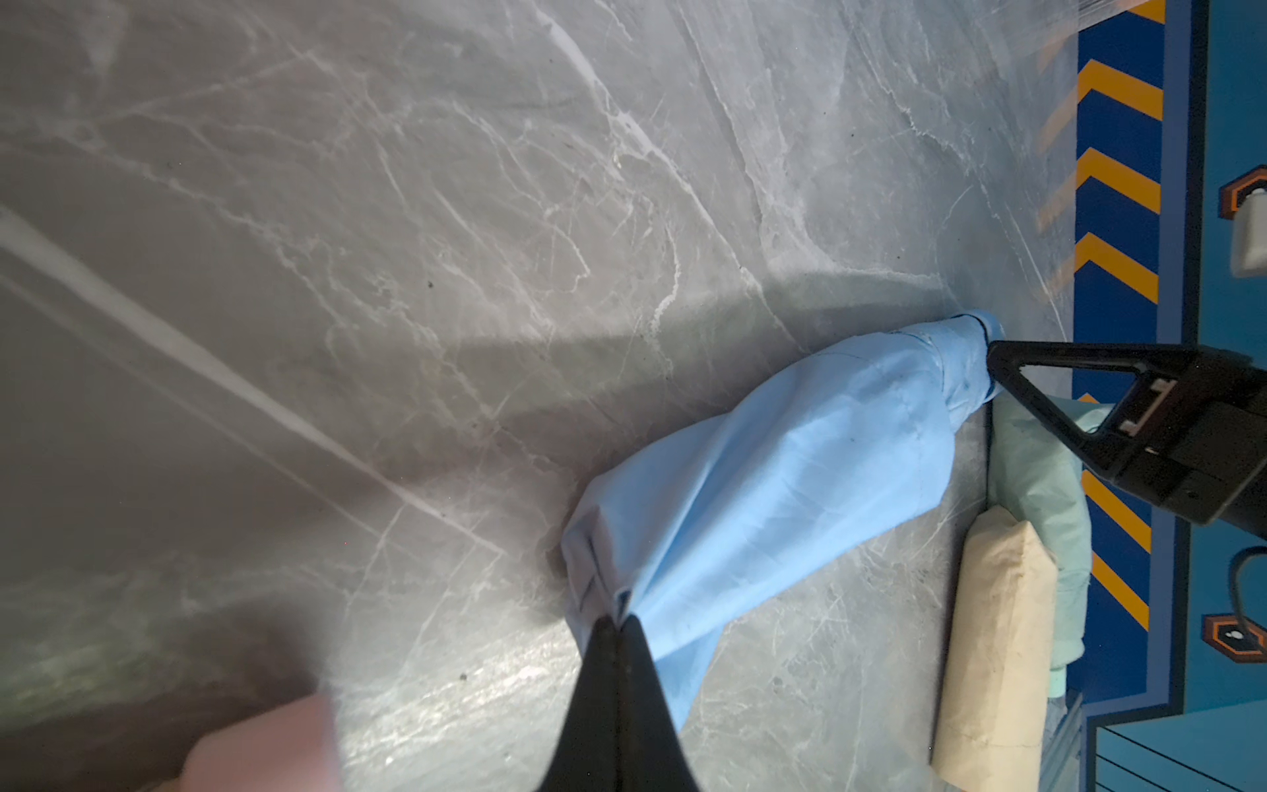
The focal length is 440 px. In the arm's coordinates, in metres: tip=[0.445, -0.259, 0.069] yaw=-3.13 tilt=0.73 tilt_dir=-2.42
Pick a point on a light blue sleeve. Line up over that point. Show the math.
Light blue sleeve: at (807, 424)
Spot straight below the gripper: (527, 559)
Offset right in the image ≈ 0.079 m
Offset up in the image ≈ 0.038 m
Image right, in the arm's axes = (cos(yaw), sin(yaw)) = (cos(-3.13), sin(-3.13)) = (-1.000, -0.012)
Image up, in the arm's axes = (-sin(yaw), cos(yaw)) = (0.012, -1.000)
Move = offset right × image right + offset up × image up = 0.079 × (-1.000, -0.012) + 0.038 × (0.012, -1.000) = (-0.079, -0.039) m
Target = tip + move = (0.445, -0.259) + (-0.079, -0.039) = (0.366, -0.298) m
Length of the move = √((-0.079)² + (-0.039)²) = 0.088 m
Lined up to begin with (within 0.02 m)? 0.088 ≥ 0.02, so no
